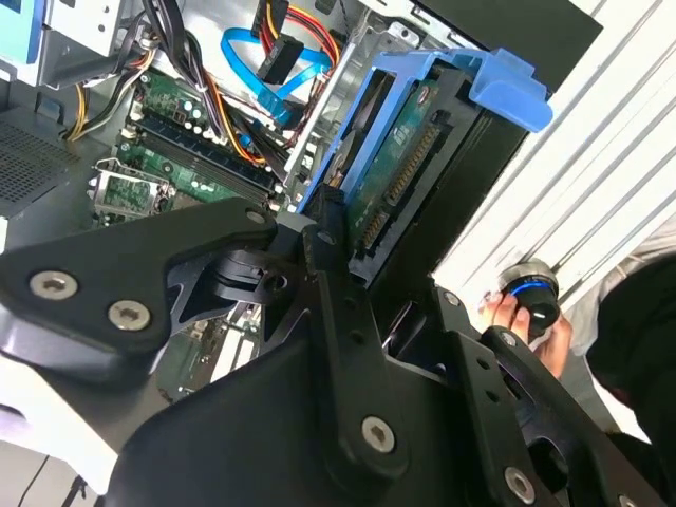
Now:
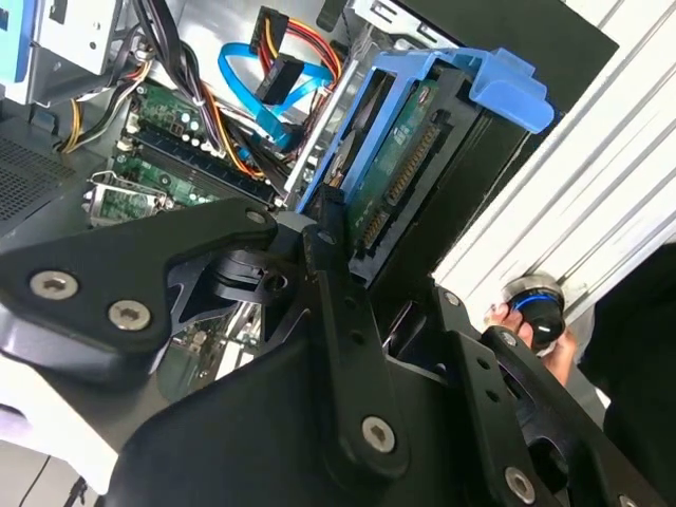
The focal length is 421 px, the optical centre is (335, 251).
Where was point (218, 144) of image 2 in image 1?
[219, 131]
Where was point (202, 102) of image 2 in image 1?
[204, 89]
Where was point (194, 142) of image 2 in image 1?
[197, 129]
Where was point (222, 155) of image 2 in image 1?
[223, 142]
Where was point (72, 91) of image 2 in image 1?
[80, 75]
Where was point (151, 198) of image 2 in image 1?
[154, 185]
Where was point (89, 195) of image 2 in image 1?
[93, 182]
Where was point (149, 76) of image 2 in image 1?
[153, 65]
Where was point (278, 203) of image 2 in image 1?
[278, 190]
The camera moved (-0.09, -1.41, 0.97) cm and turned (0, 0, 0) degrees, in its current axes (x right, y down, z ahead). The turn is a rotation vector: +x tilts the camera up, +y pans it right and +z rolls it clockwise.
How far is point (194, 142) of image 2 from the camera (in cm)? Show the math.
Match in image 1: (197, 129)
Lens distortion: small
With the camera's turn undone = (197, 129) rotated by (0, 0, 0) degrees = (197, 129)
Shift in y = 129 - 142 = -13 px
Pixels from centre = 129 - 251 = -122 px
Depth = (focal length * move down - pixels from centre * move ahead) / shift = (421 * (-1.41) - (-122) * 0.97) / (-13) = (-593.61 - (-118.34)) / (-13) = -475.27 / (-13) = 36.6 cm
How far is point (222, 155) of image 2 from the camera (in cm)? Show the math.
Match in image 1: (223, 142)
Lens distortion: small
With the camera's turn undone = (223, 142) rotated by (0, 0, 0) degrees = (223, 142)
Shift in y = 142 - 155 = -13 px
Pixels from centre = 142 - 251 = -109 px
Depth = (focal length * move down - pixels from centre * move ahead) / shift = (421 * (-1.41) - (-109) * 0.97) / (-13) = (-593.61 - (-105.73)) / (-13) = -487.88 / (-13) = 37.5 cm
